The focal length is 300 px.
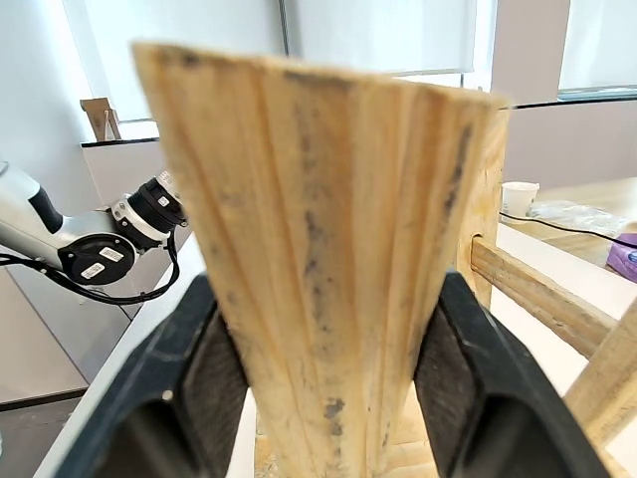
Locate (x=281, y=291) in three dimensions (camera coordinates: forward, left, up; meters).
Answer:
(0.059, 0.008, -0.008)

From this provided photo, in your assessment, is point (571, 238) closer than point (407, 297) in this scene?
No

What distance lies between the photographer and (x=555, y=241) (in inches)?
21.37

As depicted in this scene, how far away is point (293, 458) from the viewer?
0.291 ft

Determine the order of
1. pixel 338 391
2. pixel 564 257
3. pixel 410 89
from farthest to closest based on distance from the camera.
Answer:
pixel 564 257 → pixel 338 391 → pixel 410 89

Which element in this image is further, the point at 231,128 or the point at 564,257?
the point at 564,257

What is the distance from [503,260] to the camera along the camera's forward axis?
161 mm

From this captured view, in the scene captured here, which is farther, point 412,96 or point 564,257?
point 564,257

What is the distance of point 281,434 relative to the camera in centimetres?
8.3

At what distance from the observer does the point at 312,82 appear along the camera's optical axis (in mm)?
46

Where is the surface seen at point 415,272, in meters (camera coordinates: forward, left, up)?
(0.060, -0.018, -0.004)

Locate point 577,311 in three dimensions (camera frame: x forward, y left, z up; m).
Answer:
(0.125, -0.105, -0.025)

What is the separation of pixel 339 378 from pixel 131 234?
0.383 meters

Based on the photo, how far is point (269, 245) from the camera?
2.21 inches

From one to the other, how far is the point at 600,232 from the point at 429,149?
27.56 inches

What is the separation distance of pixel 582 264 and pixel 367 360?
539mm

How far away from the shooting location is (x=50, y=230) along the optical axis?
32.3 cm

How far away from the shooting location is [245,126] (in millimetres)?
50

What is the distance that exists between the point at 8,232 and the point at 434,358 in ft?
1.371

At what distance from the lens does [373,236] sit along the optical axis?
5.6 centimetres

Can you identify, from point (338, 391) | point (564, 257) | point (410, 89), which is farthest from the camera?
point (564, 257)

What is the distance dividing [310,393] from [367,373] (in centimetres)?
1.5

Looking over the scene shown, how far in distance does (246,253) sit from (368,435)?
0.061 m
